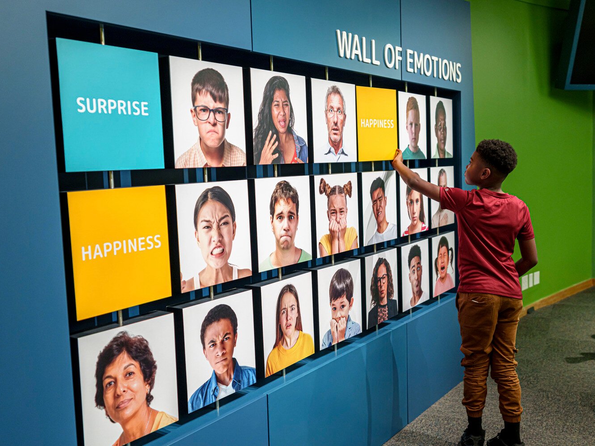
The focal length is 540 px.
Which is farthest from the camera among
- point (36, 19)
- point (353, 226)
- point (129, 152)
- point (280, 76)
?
point (353, 226)

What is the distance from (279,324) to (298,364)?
1.10ft

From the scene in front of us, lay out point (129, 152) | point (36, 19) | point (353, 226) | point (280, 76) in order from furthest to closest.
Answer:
1. point (353, 226)
2. point (280, 76)
3. point (129, 152)
4. point (36, 19)

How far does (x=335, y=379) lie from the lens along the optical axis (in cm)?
284

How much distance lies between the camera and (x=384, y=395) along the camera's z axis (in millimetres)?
3247

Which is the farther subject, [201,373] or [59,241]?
[201,373]

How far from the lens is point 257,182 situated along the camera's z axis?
7.87 ft

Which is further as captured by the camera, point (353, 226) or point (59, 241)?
point (353, 226)

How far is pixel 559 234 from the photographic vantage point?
6.71m

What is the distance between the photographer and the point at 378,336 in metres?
3.21

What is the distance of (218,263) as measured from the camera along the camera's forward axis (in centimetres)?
224

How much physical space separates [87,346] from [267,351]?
920 millimetres

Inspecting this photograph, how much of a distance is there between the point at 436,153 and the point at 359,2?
4.15ft

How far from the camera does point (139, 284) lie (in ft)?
6.38

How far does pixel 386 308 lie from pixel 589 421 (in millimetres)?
1475

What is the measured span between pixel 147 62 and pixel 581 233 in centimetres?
684

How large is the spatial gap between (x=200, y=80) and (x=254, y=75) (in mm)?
320

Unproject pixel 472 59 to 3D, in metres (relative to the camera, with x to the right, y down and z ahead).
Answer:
(1.52, -1.43, 4.73)

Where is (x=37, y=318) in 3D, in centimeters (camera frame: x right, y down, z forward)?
(-77, 28, 159)

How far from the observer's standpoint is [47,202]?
5.28 ft

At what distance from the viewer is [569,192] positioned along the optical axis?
22.7 ft

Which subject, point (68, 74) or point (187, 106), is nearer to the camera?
point (68, 74)

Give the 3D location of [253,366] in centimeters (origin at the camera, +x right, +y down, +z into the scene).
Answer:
(-20, 64, 242)
